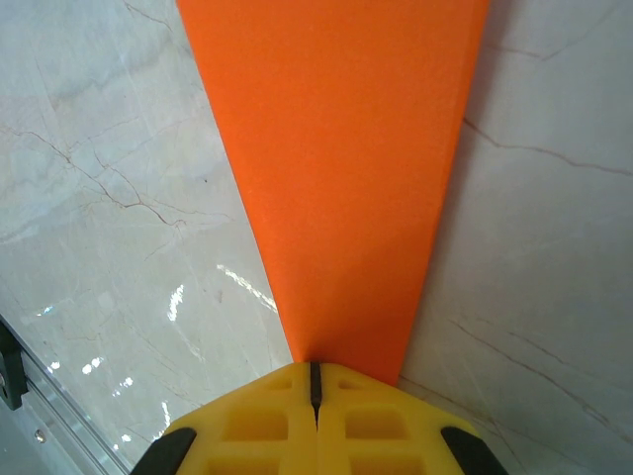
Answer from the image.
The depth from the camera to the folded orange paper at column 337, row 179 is 2.8 in.
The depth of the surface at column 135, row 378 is 6.2 in.
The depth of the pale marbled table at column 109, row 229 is 5.2 in.
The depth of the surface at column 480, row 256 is 2.5 in.
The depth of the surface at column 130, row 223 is 4.8 in.
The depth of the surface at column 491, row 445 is 2.9 in.
